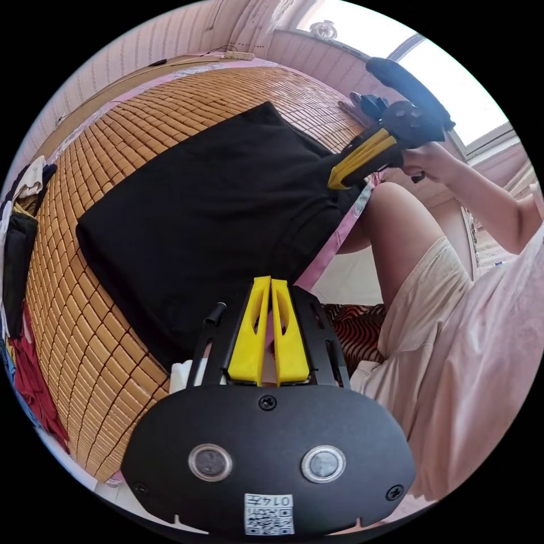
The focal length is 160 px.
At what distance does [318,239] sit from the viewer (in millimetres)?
275

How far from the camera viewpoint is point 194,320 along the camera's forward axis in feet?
0.648

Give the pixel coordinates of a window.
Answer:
[453,84]

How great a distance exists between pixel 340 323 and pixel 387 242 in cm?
26.5

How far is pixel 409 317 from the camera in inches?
9.53

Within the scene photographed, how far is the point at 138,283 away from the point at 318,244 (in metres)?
0.296

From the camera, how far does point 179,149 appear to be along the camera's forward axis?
0.226 m

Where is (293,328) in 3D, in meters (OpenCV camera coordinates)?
(0.010, 0.027, 0.082)

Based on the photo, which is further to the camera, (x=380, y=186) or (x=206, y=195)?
(x=380, y=186)

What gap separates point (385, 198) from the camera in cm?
35.5

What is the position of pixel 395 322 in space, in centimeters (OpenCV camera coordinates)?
(25.8, 9.4, 27.4)

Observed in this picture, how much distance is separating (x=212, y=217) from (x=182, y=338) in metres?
0.183

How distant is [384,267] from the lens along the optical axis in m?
0.351

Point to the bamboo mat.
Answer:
(96, 317)

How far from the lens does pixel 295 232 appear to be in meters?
0.261

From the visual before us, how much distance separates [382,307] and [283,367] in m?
0.381

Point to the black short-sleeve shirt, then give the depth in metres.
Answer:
(192, 204), 0.223 metres

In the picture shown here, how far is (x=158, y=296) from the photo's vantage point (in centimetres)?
18.9

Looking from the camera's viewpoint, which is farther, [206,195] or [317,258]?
[317,258]
